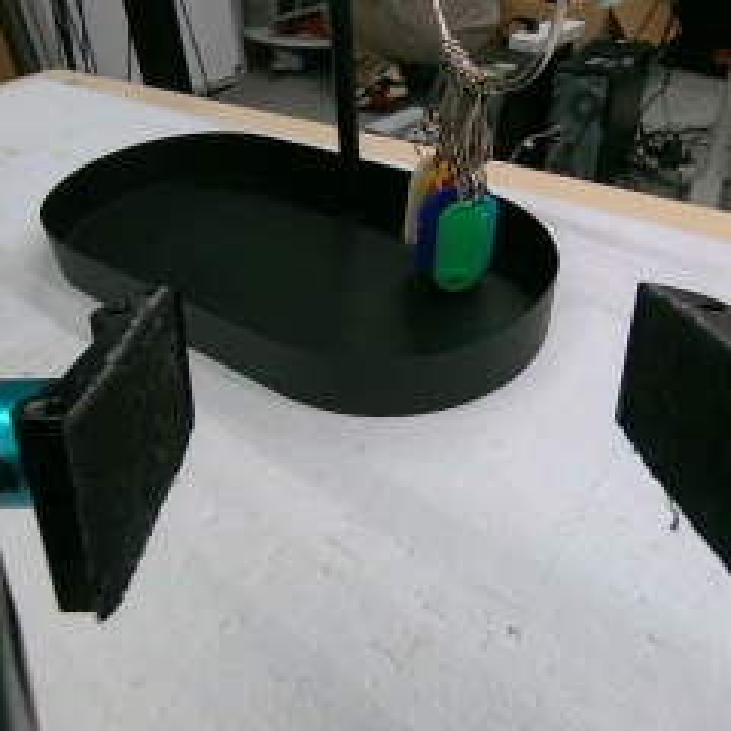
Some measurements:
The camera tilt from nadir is 50°.
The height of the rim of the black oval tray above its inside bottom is 2.8 centimetres.
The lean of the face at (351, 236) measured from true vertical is 89°.
